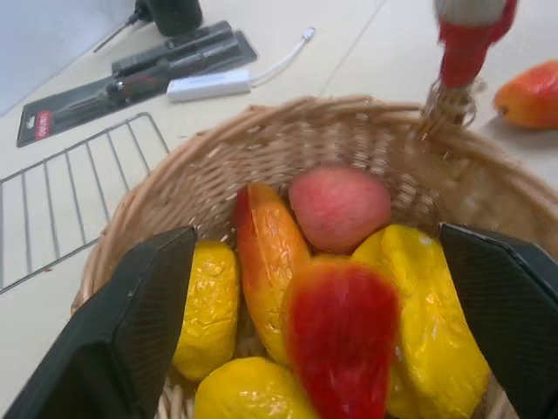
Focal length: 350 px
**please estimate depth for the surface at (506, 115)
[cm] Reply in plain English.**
In this image, the depth of the surface at (506, 115) is roughly 26.9 cm.

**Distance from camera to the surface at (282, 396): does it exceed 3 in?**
yes

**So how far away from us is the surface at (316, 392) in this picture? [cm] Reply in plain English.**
Looking through the camera, the surface at (316, 392) is about 14.2 cm away.

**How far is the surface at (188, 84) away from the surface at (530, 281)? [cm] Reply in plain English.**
The vector from the surface at (188, 84) to the surface at (530, 281) has a length of 40.1 cm.

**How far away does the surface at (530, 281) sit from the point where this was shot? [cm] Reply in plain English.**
In this image, the depth of the surface at (530, 281) is roughly 6.6 cm.

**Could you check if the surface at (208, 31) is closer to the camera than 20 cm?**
no

